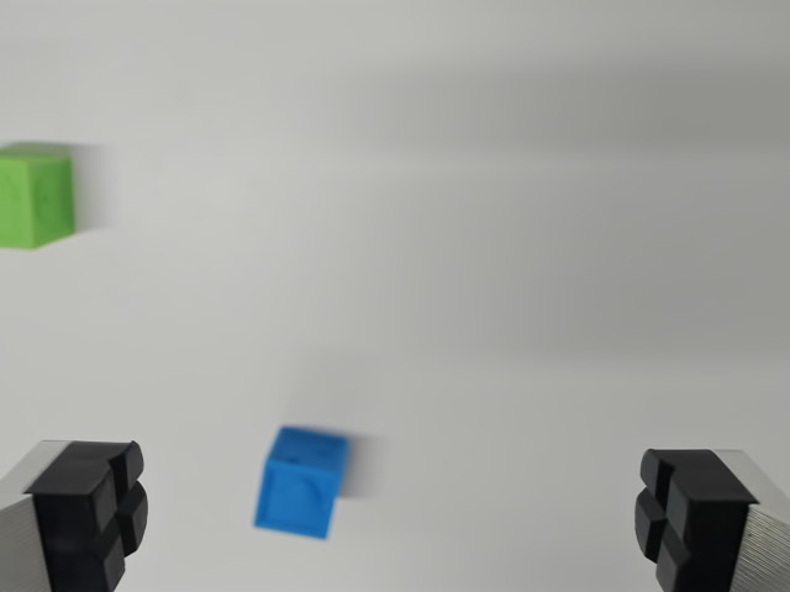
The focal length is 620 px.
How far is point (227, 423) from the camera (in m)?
0.480
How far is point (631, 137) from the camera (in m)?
0.422
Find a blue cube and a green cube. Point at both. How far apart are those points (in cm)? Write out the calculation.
Blue cube: at (300, 481), depth: about 43.7 cm
Green cube: at (35, 195), depth: about 39.0 cm
Gap in the image plane: about 24.7 cm
Depth gap = 43.7 - 39.0 = 4.7 cm
Straight-line distance = sqrt(gap in the image plane^2 + depth gap^2) = sqrt(24.7^2 + 4.7^2) = 25.1 cm
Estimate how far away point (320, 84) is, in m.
0.414
